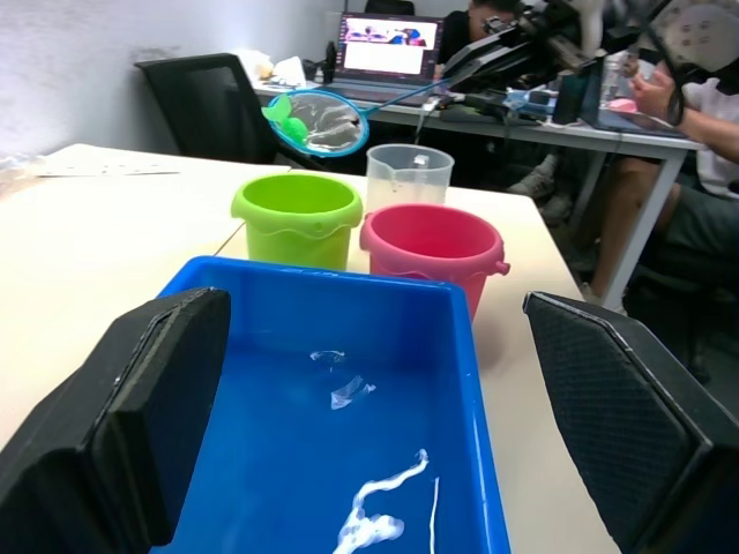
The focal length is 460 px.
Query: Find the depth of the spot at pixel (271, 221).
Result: ~14.9 inches
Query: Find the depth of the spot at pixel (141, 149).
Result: ~39.6 inches
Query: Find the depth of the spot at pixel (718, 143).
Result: ~44.7 inches
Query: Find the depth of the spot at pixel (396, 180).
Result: ~18.7 inches
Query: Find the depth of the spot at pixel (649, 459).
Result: ~2.4 inches
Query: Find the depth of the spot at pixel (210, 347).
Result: ~3.3 inches
